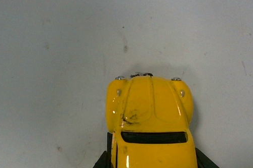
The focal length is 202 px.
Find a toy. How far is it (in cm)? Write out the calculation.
Position in the image: (153, 138)
Opposite edges: (111, 151), (194, 150)
Size in pixels = sqrt((194 - 111)**2 + (151 - 150)**2) = 83 px
Actual size ~ 3.6 cm
Depth = focal length * actual size / size in pixels = 202 * 3.6 / 83 = 8.8 cm
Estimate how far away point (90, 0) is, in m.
0.144
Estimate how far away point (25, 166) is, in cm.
11.5
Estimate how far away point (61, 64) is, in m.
0.131
